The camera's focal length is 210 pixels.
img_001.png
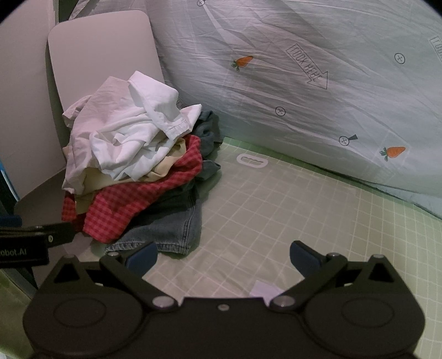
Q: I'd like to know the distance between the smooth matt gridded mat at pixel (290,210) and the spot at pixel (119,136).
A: 0.433 meters
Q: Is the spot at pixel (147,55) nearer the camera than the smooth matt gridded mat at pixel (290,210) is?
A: nope
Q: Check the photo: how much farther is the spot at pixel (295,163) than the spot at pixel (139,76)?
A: 0.131 meters
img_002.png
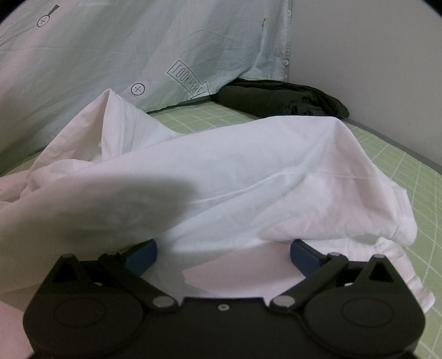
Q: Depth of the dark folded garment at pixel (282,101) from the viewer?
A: 0.328 meters
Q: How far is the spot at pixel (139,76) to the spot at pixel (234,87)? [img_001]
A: 0.289 meters
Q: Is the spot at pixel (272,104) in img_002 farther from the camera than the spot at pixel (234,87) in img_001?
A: nope
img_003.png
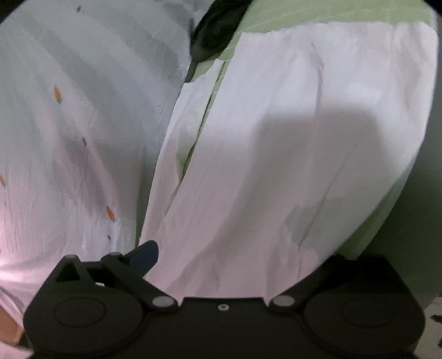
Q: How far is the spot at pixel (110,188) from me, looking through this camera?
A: 0.622 meters
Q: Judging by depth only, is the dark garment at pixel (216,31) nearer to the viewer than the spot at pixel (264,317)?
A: nope
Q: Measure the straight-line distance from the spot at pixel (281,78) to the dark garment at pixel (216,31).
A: 0.298 meters
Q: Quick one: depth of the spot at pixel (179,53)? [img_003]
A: 0.516 meters
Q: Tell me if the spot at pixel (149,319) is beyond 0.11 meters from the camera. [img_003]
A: nope
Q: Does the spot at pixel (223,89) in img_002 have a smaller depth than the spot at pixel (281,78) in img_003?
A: nope
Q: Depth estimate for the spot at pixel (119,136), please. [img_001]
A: 0.433 meters
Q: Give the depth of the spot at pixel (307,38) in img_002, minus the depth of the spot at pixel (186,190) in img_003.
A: 0.081 meters
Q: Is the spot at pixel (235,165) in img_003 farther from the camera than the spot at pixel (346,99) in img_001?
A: nope
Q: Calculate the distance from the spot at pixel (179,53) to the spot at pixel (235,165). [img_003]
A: 0.518 meters
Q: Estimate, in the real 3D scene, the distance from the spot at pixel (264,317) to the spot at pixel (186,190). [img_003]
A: 0.306 meters
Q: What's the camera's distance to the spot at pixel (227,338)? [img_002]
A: 0.041 meters
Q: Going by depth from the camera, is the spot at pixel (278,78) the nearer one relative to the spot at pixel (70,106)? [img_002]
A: nope
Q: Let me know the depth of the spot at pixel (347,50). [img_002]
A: 0.357 meters
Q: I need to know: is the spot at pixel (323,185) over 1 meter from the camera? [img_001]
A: nope
